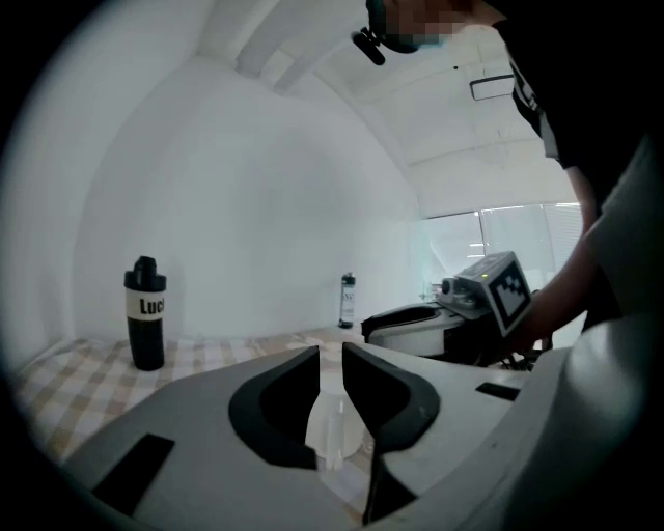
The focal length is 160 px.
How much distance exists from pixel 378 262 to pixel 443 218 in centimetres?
217.4

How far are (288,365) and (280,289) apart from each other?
0.52 meters

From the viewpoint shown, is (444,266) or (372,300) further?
(444,266)

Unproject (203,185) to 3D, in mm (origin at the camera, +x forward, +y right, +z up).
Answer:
(369, -396, 245)

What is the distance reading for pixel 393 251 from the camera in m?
1.31

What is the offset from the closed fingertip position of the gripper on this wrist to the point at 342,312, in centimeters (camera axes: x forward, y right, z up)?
(59.6, 4.0, -17.2)

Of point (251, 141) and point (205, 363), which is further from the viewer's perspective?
point (251, 141)

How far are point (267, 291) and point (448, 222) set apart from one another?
3004 mm

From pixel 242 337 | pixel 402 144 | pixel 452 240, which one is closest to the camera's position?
pixel 242 337

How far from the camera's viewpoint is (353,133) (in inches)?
39.26

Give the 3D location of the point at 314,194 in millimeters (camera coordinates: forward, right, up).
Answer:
(698, -83, 331)

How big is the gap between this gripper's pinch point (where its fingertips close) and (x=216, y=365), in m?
0.35

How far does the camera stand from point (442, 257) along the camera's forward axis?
2664mm

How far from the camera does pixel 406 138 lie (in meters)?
2.01

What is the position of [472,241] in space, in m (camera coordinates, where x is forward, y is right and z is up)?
(2.199, 2.473, 0.412)

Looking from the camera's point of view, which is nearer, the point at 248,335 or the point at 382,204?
the point at 248,335

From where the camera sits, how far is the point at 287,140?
1.929ft

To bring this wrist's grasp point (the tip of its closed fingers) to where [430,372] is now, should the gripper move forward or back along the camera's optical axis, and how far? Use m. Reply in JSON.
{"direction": "back", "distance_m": 0.057}

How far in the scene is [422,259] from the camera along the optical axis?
6.695ft

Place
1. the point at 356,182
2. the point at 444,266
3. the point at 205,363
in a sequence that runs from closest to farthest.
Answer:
the point at 205,363
the point at 356,182
the point at 444,266

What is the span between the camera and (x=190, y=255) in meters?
0.35

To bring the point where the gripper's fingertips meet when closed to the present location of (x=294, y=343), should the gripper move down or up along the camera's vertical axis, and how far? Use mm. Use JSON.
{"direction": "down", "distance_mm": 204}

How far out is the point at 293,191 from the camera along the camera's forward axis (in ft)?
2.01

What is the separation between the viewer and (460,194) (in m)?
2.00

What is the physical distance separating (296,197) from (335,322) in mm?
613

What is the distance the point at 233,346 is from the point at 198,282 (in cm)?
20.9

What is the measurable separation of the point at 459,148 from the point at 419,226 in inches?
64.81
